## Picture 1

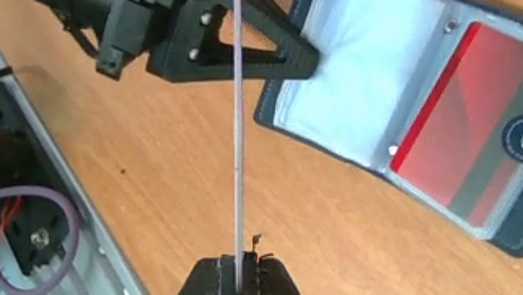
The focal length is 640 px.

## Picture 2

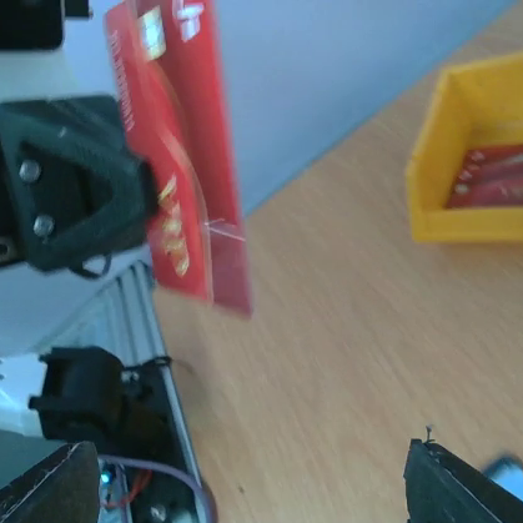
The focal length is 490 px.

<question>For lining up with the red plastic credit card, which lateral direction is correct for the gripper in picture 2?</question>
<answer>left</answer>
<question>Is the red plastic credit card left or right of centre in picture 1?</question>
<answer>right</answer>
